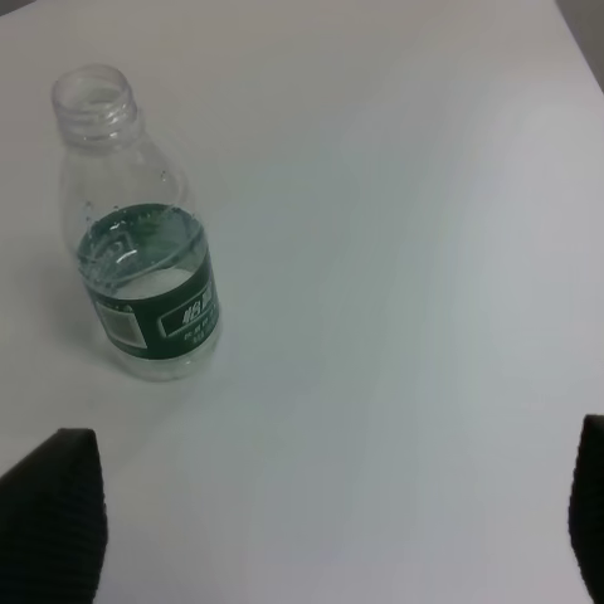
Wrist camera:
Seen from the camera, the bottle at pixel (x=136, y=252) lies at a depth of 32.2 centimetres.
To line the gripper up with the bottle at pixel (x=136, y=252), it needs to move 8.1 centimetres to the left.
